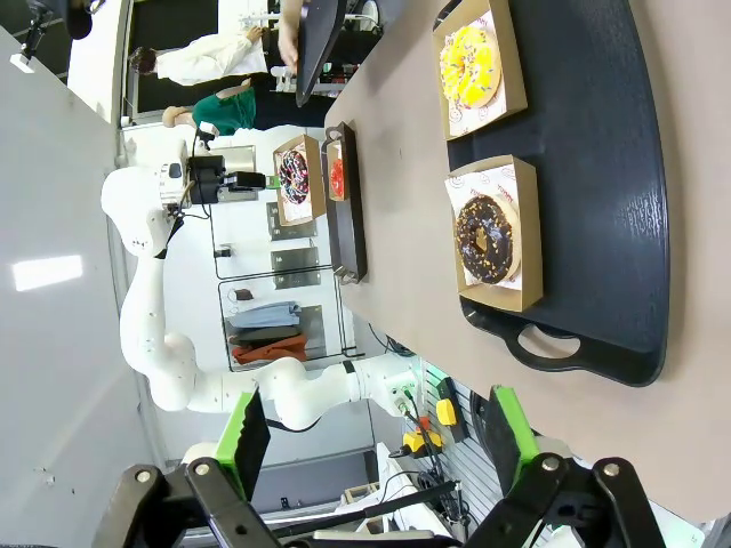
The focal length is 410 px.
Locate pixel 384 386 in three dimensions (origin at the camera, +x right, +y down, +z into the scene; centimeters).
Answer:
(3.6, 27.7, 109.4)

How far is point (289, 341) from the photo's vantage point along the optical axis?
419.0 cm

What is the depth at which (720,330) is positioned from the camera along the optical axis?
200mm

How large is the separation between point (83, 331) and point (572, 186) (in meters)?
3.60

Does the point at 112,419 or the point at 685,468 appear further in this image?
the point at 112,419

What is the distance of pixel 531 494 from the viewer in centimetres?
7.9

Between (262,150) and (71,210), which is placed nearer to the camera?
(71,210)

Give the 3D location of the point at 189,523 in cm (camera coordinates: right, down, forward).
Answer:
(-4.8, 6.3, 8.9)

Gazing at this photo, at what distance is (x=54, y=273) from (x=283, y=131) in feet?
8.80

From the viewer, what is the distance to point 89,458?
96.98 inches

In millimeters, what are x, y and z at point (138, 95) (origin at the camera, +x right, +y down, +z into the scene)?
(-2656, -2155, 3889)

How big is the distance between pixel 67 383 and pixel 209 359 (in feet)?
6.04

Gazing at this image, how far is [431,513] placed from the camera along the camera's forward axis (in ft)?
3.13

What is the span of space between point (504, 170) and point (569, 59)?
12.0 cm

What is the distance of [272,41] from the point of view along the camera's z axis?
2.11 m

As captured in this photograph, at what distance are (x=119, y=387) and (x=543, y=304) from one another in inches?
159.74

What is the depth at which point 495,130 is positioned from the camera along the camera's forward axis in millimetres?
407

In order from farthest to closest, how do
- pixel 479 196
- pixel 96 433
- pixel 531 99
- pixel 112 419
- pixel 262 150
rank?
pixel 262 150 → pixel 112 419 → pixel 96 433 → pixel 479 196 → pixel 531 99

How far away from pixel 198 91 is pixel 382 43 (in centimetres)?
423.7

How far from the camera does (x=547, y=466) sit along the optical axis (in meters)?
0.09

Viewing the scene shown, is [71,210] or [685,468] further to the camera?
[71,210]

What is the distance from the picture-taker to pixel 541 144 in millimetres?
343

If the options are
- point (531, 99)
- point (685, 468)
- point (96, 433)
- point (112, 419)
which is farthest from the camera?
point (112, 419)
